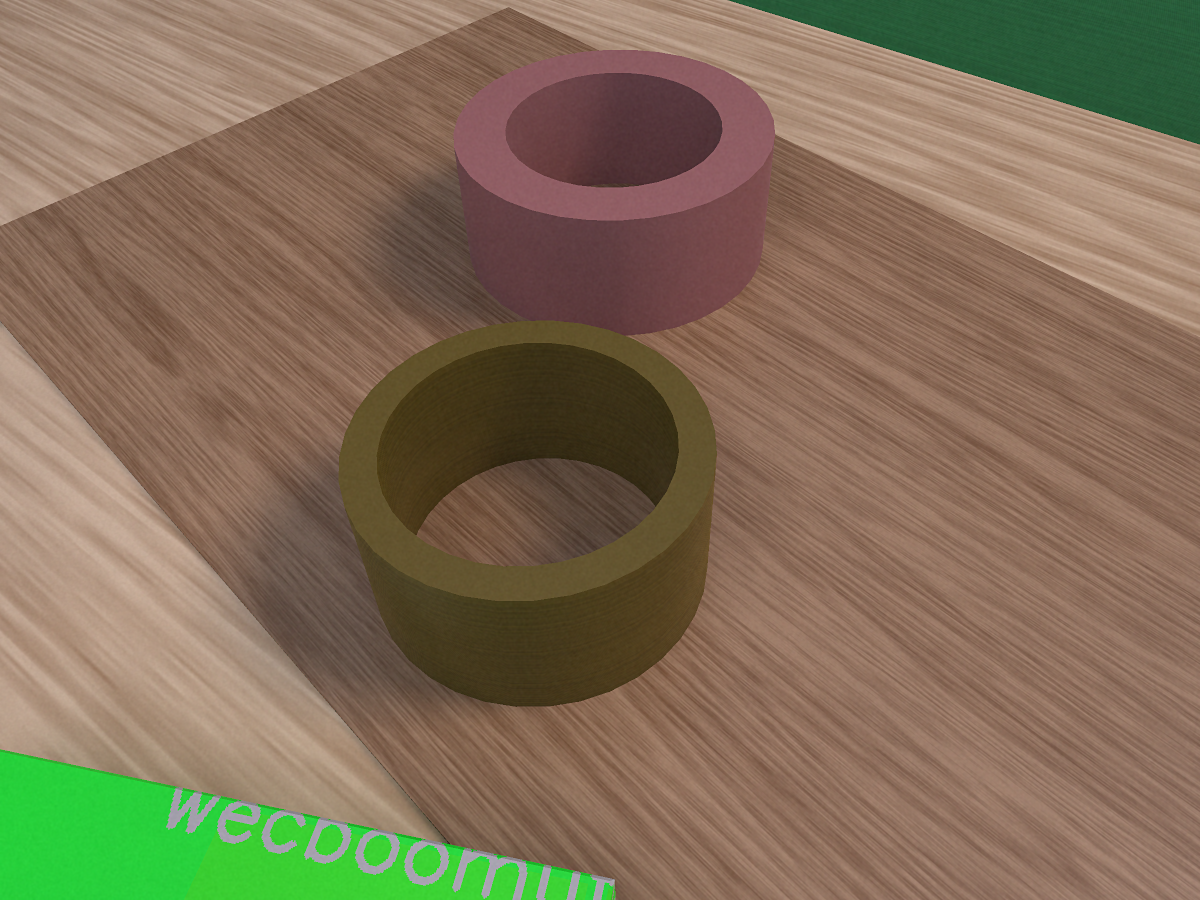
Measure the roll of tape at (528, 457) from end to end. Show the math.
Real size ≈ 10.5 cm
Opposite edges: (528, 321), (528, 706)
Size in the image = 706 - 321 = 385 px
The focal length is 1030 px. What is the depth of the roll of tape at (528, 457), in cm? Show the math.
Distance = focal length · real size / size in the image = 1030 · 10.5 / 385 = 28.1 cm
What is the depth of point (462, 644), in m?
0.245
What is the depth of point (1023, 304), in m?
0.363
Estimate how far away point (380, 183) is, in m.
0.425
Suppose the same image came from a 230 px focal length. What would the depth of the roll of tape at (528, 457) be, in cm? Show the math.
Distance = focal length · real size / size in the image = 230 · 10.5 / 385 = 6.3 cm
